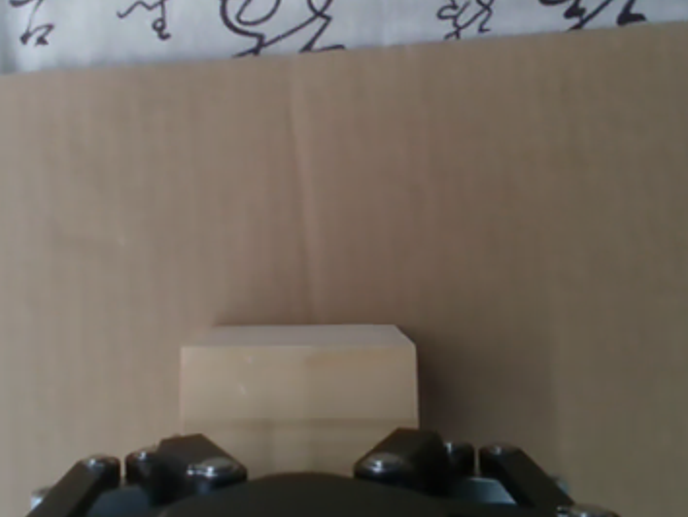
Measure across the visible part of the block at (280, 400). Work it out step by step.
Real span: about 5.1 cm
Opposite edges: (181, 403), (416, 397)
Apparent span = sqrt((416 - 181)^2 + (403 - 397)^2) = 235 px
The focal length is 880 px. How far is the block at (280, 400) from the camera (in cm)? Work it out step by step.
Depth = focal length * real span / apparent span = 880 * 5.1 / 235 = 19.1 cm
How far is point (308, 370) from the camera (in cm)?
19.1
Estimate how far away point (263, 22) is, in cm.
29.5
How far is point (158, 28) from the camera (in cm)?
29.2
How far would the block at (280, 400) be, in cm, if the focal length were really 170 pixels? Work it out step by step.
Depth = focal length * real span / apparent span = 170 * 5.1 / 235 = 3.7 cm
